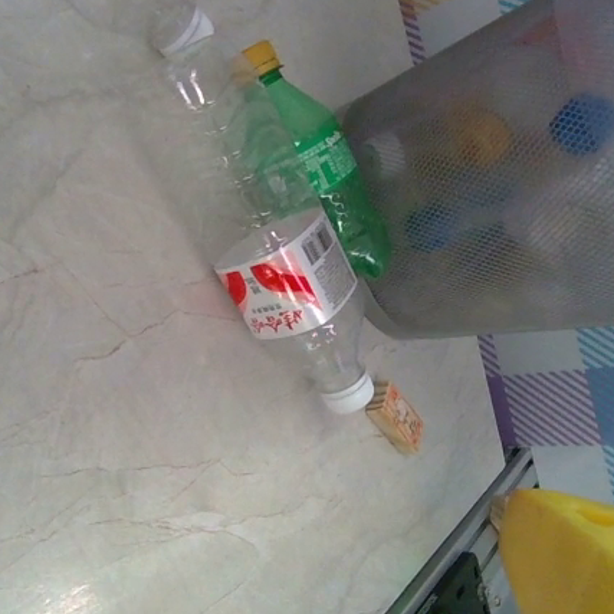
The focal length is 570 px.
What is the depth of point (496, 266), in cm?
35.0
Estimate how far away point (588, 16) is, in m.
0.308
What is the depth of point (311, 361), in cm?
33.2
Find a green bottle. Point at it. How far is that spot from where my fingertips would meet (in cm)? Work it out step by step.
Where the fingertips would meet: at (241, 521), depth ~ 9.3 cm
Green bottle: at (322, 177), depth ~ 33.3 cm
Ahead = object depth - fingertip depth = 33.3 - 9.3 = 24.0 cm
Right of the fingertips ~ 5.0 cm
Down from the fingertips ~ -11.2 cm
Distance = sqrt(ahead**2 + right**2 + down**2) = sqrt(24.0**2 + 5.0**2 + (-11.2)**2) = 27.0 cm
